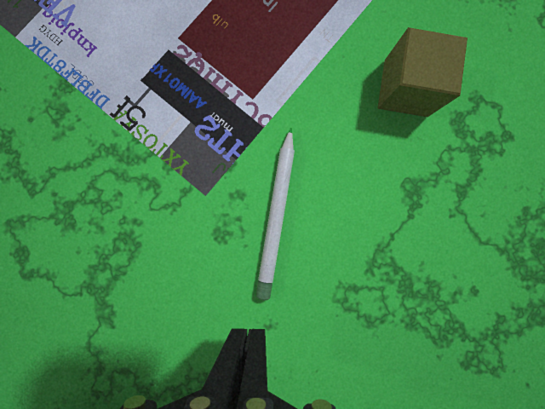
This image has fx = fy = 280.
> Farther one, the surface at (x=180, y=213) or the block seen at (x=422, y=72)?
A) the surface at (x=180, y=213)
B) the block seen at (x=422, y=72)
A)
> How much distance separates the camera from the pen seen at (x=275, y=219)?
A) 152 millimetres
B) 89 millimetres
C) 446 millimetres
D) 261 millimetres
A)
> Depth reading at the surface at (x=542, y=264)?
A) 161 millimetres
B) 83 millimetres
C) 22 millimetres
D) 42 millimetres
A)
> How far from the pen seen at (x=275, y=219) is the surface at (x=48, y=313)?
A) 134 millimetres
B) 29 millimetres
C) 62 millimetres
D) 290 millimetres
A)
